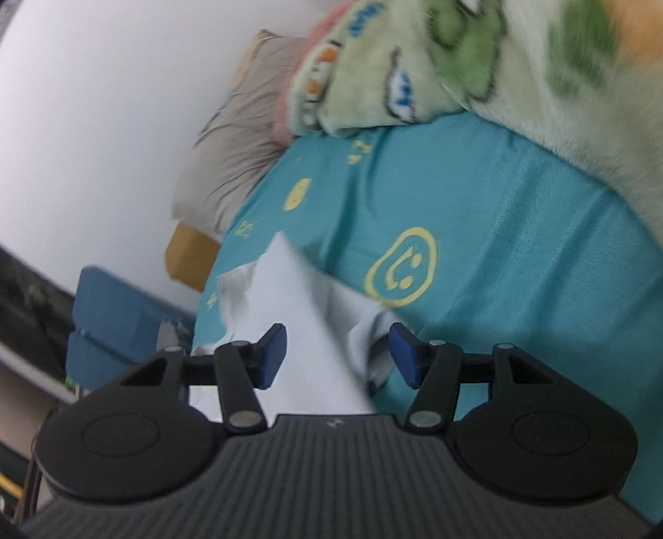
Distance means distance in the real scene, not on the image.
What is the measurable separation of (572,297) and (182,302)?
4.437 feet

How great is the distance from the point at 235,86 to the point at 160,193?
0.480 m

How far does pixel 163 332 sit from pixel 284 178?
88.3 cm

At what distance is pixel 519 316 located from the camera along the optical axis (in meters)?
0.136

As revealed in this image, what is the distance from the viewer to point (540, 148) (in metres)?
0.152

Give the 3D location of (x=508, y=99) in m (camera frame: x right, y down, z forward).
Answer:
(0.102, -0.093, 0.145)

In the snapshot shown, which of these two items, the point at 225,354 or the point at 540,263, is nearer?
the point at 225,354

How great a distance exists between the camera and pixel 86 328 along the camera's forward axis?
3.502 ft

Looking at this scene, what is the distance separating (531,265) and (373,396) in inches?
4.78

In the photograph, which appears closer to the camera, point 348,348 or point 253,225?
point 348,348

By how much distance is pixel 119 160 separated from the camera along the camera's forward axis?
89.1 centimetres

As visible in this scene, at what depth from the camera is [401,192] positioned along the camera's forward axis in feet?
0.928

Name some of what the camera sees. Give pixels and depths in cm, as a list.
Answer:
- teal sheet (518, 232): 15.4 cm

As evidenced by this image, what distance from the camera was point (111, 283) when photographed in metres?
1.058

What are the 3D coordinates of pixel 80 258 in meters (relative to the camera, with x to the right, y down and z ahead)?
(-1.113, 0.011, 0.991)

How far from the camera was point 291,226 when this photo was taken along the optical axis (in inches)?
18.74

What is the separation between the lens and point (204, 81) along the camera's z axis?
87.0 centimetres

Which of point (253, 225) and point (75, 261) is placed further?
point (75, 261)
